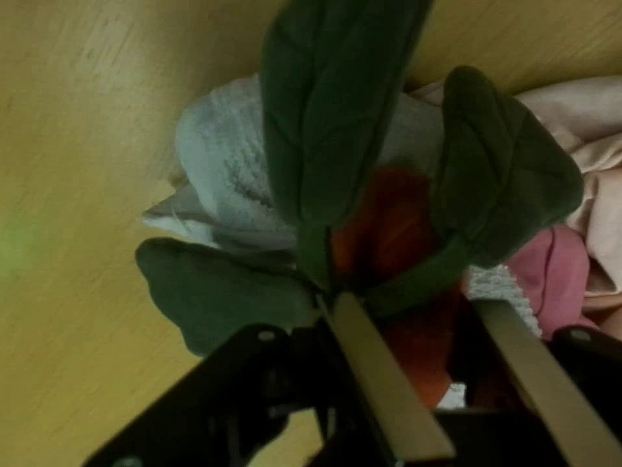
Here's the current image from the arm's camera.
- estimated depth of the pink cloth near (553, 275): 212 millimetres.
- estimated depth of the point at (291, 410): 117 millimetres.
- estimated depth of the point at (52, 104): 276 millimetres.
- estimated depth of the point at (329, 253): 137 millimetres.
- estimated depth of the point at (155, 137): 276 millimetres.
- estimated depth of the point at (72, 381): 426 millimetres.
